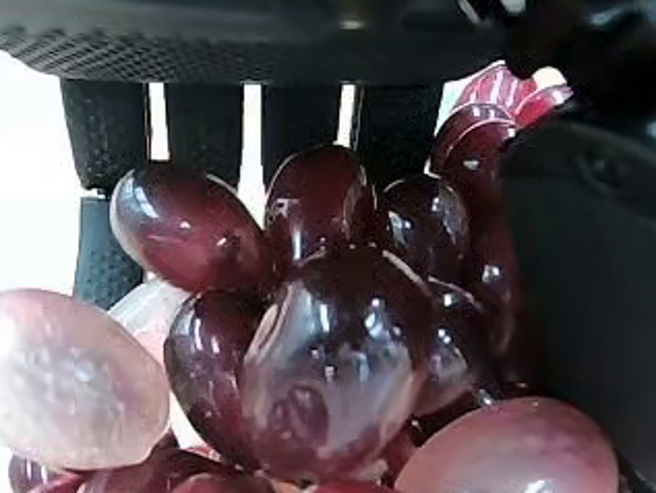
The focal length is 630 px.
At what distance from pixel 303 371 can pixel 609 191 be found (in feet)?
0.115

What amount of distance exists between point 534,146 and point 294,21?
2.9cm

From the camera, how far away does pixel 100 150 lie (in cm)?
10.0

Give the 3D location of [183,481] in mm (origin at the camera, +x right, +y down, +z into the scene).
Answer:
(-17, 28, 73)

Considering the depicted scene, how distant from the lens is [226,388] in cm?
7.4

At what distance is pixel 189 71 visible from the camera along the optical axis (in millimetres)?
71

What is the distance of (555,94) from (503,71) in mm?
12

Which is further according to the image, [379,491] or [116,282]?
[116,282]

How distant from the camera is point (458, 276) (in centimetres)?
9.5

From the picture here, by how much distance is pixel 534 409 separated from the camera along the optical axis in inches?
3.08

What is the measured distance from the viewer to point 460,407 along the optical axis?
0.085m

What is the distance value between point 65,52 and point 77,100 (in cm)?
3.1

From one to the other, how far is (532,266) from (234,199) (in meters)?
0.040

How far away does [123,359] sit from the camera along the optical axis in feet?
0.237

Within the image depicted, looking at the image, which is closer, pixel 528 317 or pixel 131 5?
pixel 131 5

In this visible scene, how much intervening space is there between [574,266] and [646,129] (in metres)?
0.017

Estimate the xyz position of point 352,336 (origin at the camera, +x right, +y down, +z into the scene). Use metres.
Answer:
(0.003, 0.010, 0.068)

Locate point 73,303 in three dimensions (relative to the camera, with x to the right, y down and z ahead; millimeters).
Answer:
(-31, 7, 73)

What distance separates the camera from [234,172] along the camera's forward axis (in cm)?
11.4

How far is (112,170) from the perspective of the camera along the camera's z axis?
103 mm
